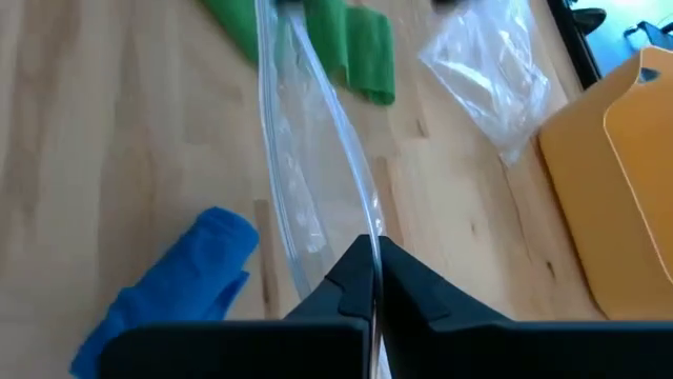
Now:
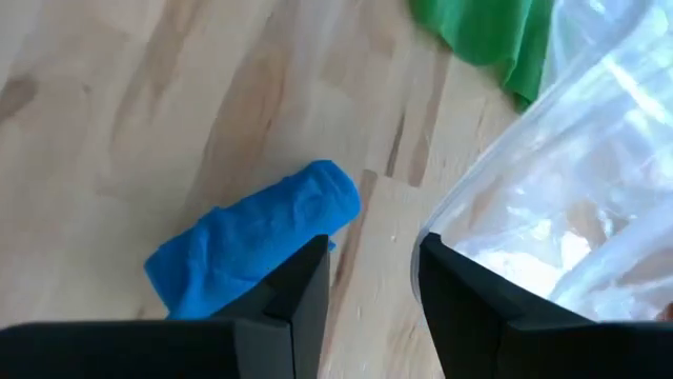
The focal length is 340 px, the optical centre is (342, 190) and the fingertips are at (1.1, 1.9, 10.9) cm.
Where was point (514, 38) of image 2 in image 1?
[338, 48]
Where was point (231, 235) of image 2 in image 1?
[144, 306]
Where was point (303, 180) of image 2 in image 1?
[195, 232]
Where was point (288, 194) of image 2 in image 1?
[185, 250]
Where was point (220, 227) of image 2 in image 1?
[132, 304]
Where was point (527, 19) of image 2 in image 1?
[344, 28]
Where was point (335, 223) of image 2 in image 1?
[240, 255]
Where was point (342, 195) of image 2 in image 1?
[234, 231]
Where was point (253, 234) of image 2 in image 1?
[164, 297]
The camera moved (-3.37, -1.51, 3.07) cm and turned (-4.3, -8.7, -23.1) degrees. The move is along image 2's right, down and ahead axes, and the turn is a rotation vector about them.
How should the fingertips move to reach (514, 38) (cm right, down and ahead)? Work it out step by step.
Match in image 1: (338, 48)
Lens distortion: small
With the camera's turn undone = (338, 48) rotated by (4.3, 8.7, 23.1) degrees = (454, 35)
Disparity in x = 454 - 514 = -60 px
Pixels from centre = 454 - 342 = 112 px
Depth = (focal length * move right - pixels from centre * move ahead) / disparity = (340 * (-3.37) - 112 * 3.07) / (-60) = (-1145.8 - 343.84) / (-60) = -1489.64 / (-60) = 24.8 cm
Right of the camera ~ 12.7 cm
Down from the camera ~ -11.2 cm
From the fingertips = (right, down, depth) - fingertips = (12.7, -11.2, 24.8) - (1.1, 1.9, 10.9) = (11.6, -13.1, 13.9) cm
Between the fingers? no
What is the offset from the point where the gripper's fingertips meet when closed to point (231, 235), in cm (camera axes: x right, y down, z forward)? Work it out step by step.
Match in image 1: (144, 306)
Lens distortion: small
With the camera's turn undone = (144, 306) rotated by (4.3, 8.7, 23.1) degrees = (188, 202)
Disparity in x = 188 - 231 = -43 px
Pixels from centre = 188 - 342 = -154 px
Depth = (focal length * move right - pixels from centre * move ahead) / disparity = (340 * (-3.37) - (-154) * 3.07) / (-43) = (-1145.8 - (-472.78)) / (-43) = -673.02 / (-43) = 15.7 cm
Right of the camera = (x - centre x) * depth / focal length = (231 - 342) * 15.7 / 340 = -5.1 cm
Down from the camera = (y - centre y) * depth / focal length = (235 - 190) * 15.7 / 340 = 2.1 cm
From the fingertips = (right, down, depth) - fingertips = (-5.1, 2.1, 15.7) - (1.1, 1.9, 10.9) = (-6.2, 0.2, 4.8) cm
Between the fingers? no
